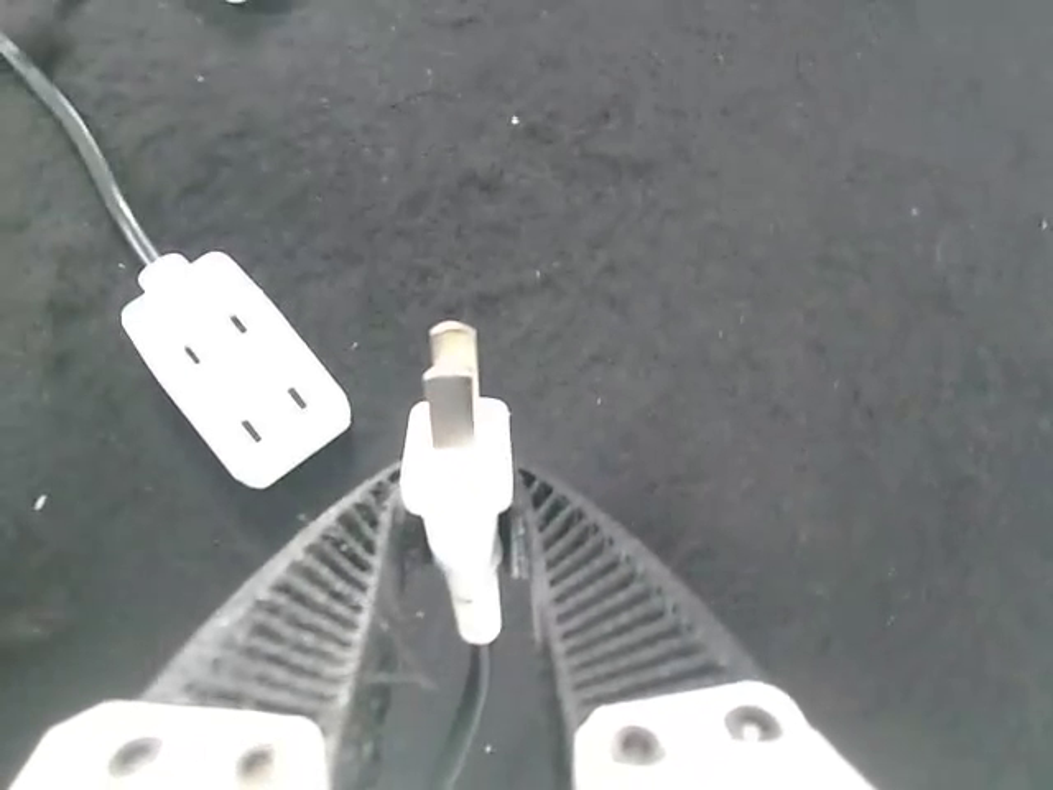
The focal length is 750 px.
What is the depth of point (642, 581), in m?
0.096
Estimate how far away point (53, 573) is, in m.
0.168
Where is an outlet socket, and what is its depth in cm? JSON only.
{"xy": [237, 385], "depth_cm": 17.0}
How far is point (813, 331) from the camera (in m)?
0.209
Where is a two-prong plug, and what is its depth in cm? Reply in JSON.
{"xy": [458, 448], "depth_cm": 11.4}
